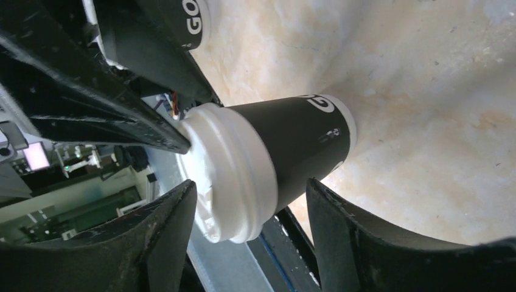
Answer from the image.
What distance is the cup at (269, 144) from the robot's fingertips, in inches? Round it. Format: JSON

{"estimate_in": 1}

